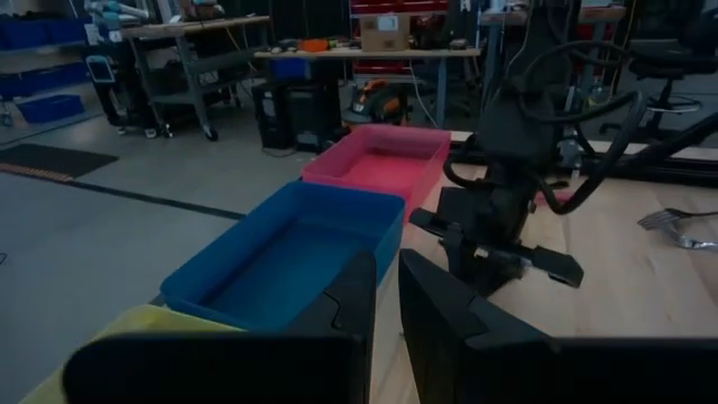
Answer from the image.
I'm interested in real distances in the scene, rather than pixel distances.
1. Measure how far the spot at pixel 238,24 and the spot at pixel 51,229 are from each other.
approximately 2.43 m
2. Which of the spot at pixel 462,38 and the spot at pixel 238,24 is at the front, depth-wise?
the spot at pixel 462,38
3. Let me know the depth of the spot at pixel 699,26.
approximately 2.37 m
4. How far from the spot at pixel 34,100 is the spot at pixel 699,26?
approximately 6.31 m
